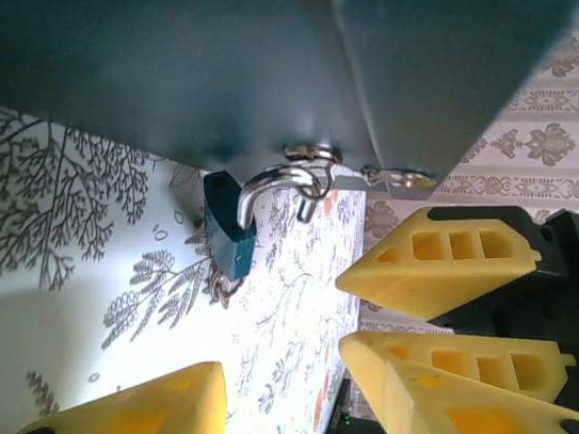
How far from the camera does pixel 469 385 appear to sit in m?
0.073

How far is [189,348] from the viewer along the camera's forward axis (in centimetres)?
14.4

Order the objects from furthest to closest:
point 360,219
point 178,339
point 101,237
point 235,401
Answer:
point 360,219 → point 235,401 → point 178,339 → point 101,237

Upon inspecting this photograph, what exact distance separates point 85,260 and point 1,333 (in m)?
0.023

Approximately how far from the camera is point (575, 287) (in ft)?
0.396

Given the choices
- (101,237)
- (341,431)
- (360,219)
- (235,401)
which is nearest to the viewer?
(101,237)

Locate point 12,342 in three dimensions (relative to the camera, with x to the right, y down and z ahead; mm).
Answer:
(-51, 23, 76)

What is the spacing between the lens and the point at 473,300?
0.453 ft

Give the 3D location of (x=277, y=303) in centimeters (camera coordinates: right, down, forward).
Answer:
(-0.7, 5.1, 24.7)

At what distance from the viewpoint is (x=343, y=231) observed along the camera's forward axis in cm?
49.4

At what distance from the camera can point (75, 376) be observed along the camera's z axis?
92mm

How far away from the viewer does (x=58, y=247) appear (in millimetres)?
85

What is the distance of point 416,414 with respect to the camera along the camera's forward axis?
6.7 centimetres

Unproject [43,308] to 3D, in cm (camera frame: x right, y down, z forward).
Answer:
(-4.9, 1.8, 8.2)

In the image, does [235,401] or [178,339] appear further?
[235,401]

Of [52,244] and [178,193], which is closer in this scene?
[52,244]

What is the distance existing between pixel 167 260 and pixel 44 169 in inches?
2.06

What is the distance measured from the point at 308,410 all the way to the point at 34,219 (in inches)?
13.53

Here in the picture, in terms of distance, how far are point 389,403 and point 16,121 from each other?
3.49 inches

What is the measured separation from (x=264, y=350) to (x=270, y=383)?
0.028m

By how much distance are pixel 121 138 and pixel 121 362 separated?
5.7cm

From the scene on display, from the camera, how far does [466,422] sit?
2.73 inches

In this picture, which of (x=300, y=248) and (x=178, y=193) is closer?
(x=178, y=193)
